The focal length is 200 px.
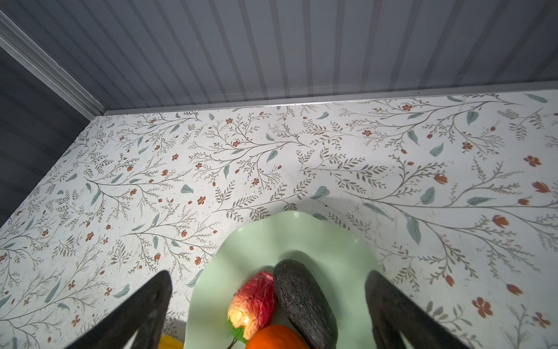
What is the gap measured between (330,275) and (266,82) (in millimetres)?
402

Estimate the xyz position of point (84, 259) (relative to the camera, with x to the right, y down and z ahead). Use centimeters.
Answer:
(-33.8, 15.4, 35.8)

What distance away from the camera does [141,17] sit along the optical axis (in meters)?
0.406

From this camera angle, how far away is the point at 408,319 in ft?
0.217

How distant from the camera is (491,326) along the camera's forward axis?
0.662 ft

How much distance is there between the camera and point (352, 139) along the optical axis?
36.0cm

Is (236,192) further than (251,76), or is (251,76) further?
(251,76)

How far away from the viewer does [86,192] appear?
0.453 metres

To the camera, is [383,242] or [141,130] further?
[141,130]

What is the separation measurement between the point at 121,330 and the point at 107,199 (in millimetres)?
471

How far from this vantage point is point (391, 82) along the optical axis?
1.347 ft

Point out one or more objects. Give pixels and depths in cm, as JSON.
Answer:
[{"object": "dark avocado", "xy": [303, 299], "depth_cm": 20.8}, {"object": "mint-green fruit bowl", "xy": [259, 244], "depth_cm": 26.0}, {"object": "red-pink strawberry", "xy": [255, 302], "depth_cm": 22.0}]

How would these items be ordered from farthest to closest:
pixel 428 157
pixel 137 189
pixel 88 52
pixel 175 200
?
pixel 88 52 → pixel 137 189 → pixel 175 200 → pixel 428 157

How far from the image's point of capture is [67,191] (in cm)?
47.2

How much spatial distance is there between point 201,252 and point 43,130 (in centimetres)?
63.6

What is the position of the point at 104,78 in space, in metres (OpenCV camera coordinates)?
(-0.475, -0.248, 0.564)

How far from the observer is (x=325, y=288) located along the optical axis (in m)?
0.245

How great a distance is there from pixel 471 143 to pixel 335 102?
0.754ft
